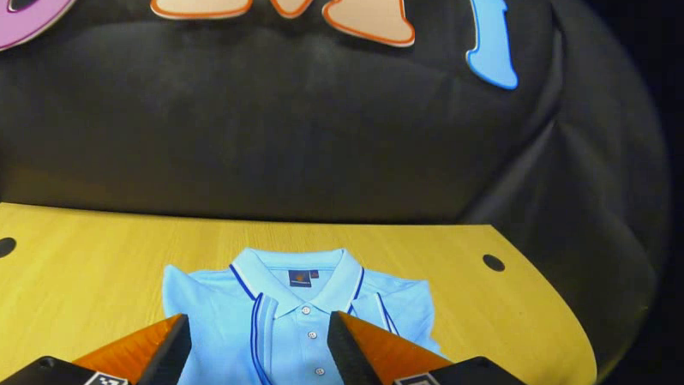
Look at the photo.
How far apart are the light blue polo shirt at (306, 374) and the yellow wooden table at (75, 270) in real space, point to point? Approx. 11.6 inches.
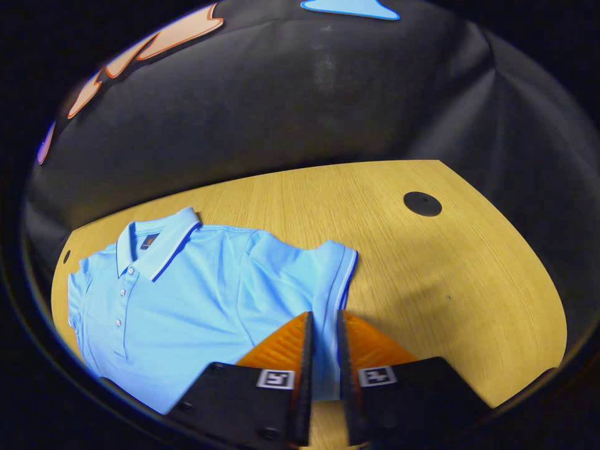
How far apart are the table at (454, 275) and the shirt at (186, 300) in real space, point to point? Approx. 10.9 inches.
